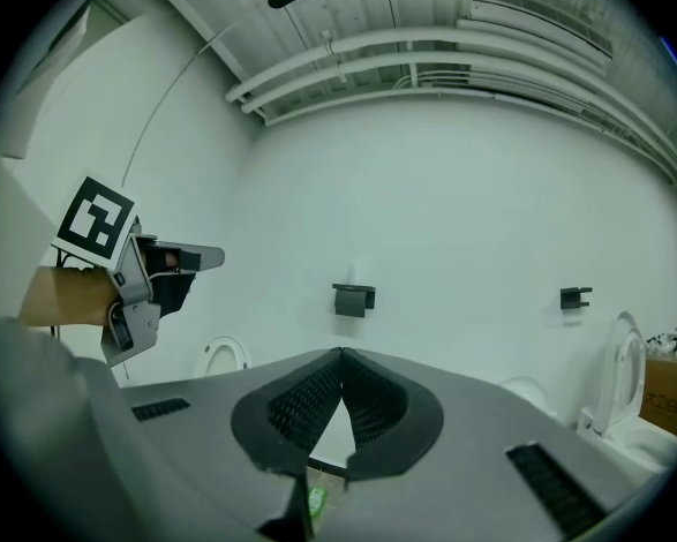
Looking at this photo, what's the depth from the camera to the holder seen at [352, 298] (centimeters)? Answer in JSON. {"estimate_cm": 72.5}
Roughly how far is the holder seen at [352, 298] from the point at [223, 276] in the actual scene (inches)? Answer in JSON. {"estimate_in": 38.8}
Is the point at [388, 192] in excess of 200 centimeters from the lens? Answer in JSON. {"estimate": false}
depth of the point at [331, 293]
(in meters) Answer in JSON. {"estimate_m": 0.858}
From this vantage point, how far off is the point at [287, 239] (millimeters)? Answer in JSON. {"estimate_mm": 1010}
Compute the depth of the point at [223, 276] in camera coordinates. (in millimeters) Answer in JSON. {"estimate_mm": 1137}
